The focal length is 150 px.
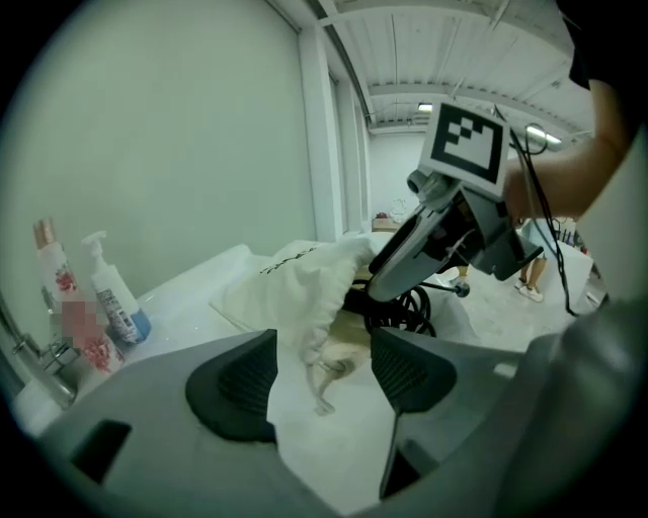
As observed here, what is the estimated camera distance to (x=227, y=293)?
248 mm

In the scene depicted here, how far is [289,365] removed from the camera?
144 millimetres

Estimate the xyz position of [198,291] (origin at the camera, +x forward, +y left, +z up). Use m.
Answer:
(0.270, 0.268, -0.075)

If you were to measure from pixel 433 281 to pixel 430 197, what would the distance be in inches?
5.64

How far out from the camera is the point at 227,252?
37.4cm

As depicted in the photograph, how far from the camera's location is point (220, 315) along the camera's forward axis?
0.752ft

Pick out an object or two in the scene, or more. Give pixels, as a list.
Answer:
- cord (410, 309)

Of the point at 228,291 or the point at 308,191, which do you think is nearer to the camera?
the point at 228,291

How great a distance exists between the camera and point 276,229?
30.30 inches

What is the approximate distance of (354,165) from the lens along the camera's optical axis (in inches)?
72.02

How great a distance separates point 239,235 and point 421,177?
606 mm

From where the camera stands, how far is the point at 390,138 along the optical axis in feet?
9.182

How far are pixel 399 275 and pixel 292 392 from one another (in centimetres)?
16.5

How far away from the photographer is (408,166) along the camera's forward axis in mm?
2940

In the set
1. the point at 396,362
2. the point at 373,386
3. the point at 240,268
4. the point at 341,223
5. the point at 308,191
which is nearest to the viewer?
the point at 396,362

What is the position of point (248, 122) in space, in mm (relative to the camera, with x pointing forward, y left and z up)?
(494, 328, 581)

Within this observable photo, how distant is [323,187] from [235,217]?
73.0 centimetres

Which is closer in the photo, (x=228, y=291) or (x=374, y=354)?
(x=374, y=354)
